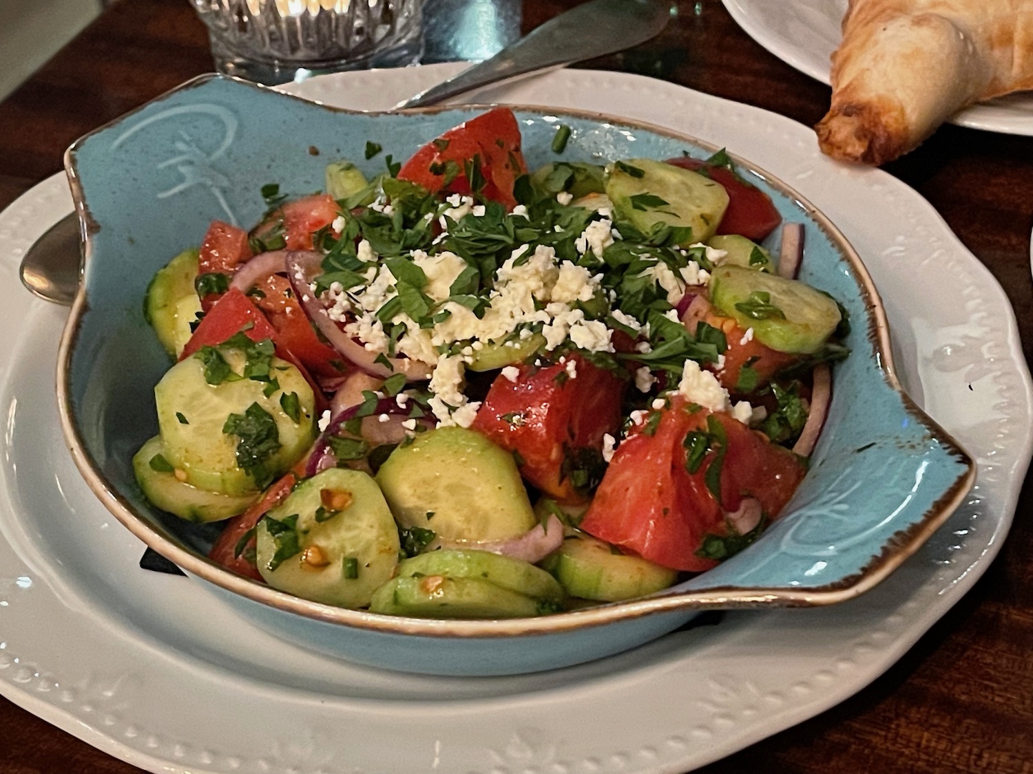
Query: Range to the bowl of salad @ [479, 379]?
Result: 36.7 cm
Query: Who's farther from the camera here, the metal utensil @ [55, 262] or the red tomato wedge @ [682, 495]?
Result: the metal utensil
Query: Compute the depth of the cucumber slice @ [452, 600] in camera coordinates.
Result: 30.8 cm
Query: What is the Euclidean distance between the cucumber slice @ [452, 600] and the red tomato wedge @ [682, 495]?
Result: 5.7 cm
